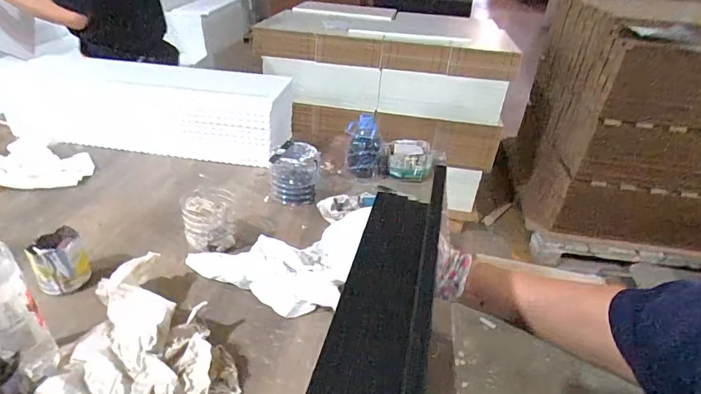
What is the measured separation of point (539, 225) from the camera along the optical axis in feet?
7.71

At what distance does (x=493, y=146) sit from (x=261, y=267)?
6.990 feet

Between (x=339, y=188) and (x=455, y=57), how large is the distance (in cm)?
145.4

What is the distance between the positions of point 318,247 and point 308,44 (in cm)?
169.0

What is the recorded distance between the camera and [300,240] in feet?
2.66

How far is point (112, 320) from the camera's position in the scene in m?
0.54

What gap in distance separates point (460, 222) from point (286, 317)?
2.00 m

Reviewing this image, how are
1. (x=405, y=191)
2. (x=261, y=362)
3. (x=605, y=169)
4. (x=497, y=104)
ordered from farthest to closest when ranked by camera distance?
(x=497, y=104)
(x=605, y=169)
(x=405, y=191)
(x=261, y=362)

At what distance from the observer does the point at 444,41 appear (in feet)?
7.27

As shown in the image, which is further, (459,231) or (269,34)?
(459,231)

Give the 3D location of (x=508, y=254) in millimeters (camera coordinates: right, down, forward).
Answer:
(909, 331, 2430)

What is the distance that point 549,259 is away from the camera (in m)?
2.22

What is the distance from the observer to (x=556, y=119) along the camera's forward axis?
244.2 cm

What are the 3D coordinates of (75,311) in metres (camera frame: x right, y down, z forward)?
(-0.408, 0.170, 0.629)

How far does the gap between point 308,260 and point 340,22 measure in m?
2.34

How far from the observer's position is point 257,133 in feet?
3.24

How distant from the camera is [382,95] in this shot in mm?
2190

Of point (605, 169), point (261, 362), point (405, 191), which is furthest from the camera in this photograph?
point (605, 169)

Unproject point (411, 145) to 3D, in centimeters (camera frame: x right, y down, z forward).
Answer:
(15.3, -12.8, 105.4)

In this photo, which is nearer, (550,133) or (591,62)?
(591,62)

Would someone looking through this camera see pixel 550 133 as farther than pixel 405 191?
Yes

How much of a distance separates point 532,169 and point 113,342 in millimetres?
2428

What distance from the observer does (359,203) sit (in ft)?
2.71
